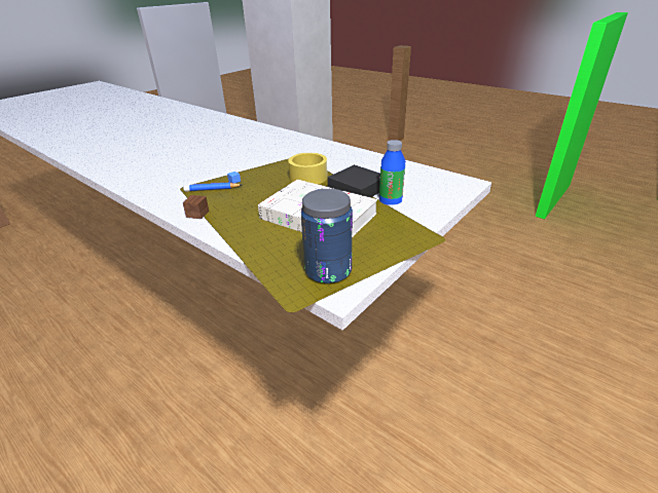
Pick the nearer of the marker at 210,186 and the jar at 327,234. Answer: The jar.
How far is it from the box at 356,181 over to the surface at 1,267? A rough figure will do. Answer: Approximately 1992 millimetres.
Report the depth value at the block at 195,206. A rough figure will do. Answer: Approximately 842 millimetres.
